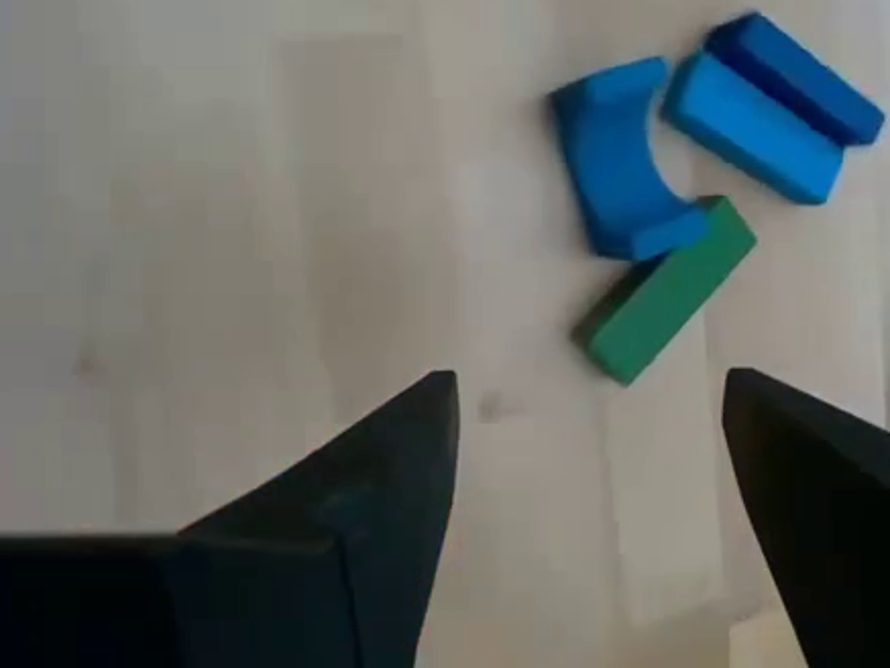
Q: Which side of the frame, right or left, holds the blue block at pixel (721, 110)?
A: right
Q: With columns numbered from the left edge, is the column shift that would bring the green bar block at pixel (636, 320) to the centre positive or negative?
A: negative
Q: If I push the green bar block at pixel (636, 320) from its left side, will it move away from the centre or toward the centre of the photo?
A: away from the centre
